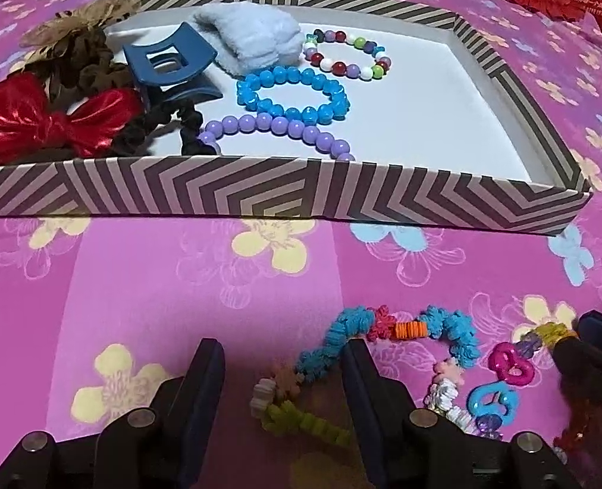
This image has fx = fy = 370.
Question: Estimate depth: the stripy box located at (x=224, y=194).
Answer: Roughly 14 centimeters

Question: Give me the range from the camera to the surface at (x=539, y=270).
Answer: Roughly 16 centimeters

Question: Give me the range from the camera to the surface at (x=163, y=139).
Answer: Roughly 18 centimeters

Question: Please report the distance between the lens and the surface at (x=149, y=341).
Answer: Roughly 13 centimeters

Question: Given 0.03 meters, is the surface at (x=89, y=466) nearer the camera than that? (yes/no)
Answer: No

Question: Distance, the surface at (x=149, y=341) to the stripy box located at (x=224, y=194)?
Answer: Roughly 6 centimeters

